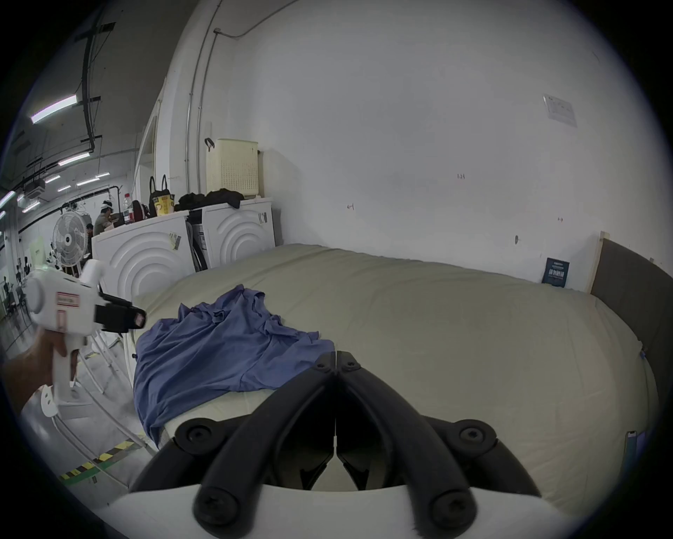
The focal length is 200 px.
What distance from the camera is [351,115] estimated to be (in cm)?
99.7

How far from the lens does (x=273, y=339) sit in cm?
43.6

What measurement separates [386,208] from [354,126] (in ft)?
1.83

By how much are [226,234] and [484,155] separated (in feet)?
5.00

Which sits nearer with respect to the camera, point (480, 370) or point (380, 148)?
point (480, 370)

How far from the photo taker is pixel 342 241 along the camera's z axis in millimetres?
1321

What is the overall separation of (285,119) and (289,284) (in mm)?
1338

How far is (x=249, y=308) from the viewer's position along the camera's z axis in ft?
1.87

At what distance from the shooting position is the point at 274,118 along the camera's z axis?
4.199 feet

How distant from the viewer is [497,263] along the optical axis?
0.84 meters

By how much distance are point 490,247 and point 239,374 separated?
117.5cm

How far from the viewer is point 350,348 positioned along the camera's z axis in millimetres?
421

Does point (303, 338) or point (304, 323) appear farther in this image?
point (304, 323)

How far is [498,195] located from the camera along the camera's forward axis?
742mm

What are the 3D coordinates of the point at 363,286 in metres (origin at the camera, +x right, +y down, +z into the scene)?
(0.097, 0.062, 0.713)

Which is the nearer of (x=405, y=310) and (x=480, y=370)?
(x=480, y=370)

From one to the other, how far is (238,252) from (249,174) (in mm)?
657

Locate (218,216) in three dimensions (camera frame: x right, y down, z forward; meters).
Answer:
(-0.706, -0.320, 1.033)

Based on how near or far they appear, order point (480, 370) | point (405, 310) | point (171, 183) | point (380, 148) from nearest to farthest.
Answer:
point (480, 370) < point (405, 310) < point (380, 148) < point (171, 183)

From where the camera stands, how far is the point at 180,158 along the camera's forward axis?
1.30 metres

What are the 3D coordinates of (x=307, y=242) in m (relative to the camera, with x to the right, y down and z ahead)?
(-0.225, -0.209, 1.491)

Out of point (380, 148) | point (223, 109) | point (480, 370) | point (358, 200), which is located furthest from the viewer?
point (223, 109)

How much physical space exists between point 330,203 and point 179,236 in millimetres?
950
